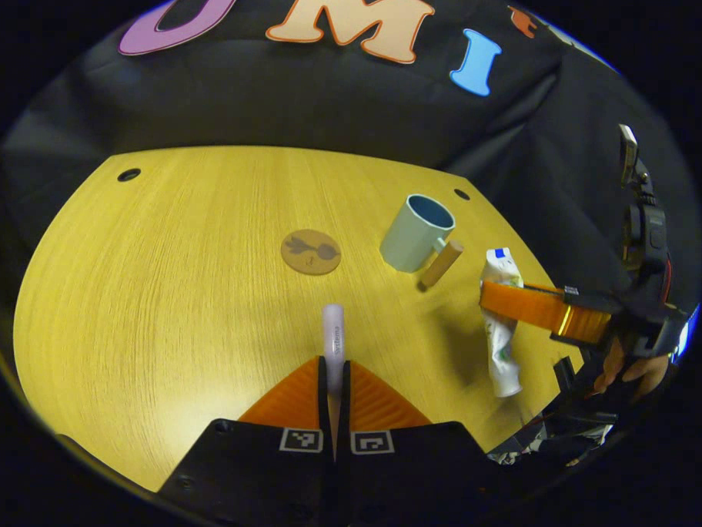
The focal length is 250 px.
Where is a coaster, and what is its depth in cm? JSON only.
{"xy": [309, 250], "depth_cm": 30.6}
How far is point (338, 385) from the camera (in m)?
0.12
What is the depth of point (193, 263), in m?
0.24
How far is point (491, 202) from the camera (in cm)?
68.3
